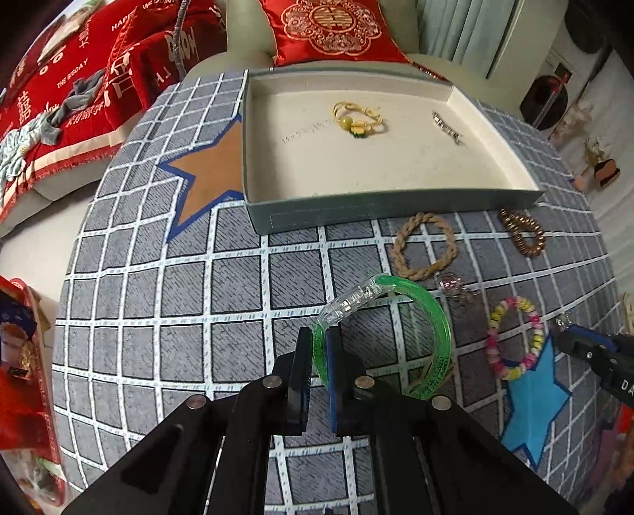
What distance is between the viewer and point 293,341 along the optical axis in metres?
0.14

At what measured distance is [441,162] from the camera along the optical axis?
20.6 centimetres

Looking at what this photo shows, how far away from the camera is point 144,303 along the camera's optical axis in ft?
0.46

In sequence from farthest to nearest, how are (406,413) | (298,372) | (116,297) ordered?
(116,297) > (298,372) > (406,413)

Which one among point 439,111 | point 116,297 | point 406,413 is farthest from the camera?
point 439,111

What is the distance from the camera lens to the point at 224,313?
14.2 cm

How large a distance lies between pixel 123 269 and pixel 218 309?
3.78 inches

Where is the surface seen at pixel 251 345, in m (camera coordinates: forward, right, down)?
(0.134, -0.039, 0.051)

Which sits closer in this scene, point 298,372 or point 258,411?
point 258,411

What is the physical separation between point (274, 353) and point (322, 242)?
7.8cm

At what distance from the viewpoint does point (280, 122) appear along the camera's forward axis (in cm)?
21.8

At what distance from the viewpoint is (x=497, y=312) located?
5.74 inches

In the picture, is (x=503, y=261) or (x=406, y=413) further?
(x=503, y=261)

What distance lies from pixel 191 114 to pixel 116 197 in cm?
13.8

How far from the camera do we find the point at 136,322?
0.443 feet

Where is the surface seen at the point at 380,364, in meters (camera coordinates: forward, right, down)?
(0.132, 0.037, 0.063)

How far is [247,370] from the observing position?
0.417 ft

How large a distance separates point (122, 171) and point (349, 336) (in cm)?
27.8

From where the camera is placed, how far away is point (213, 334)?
0.14 metres

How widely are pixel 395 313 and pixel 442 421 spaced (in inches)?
3.76

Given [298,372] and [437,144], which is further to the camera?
[437,144]

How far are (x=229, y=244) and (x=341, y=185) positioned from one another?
0.308ft

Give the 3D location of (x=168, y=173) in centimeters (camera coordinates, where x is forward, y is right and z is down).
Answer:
(19.2, -14.0, -8.1)
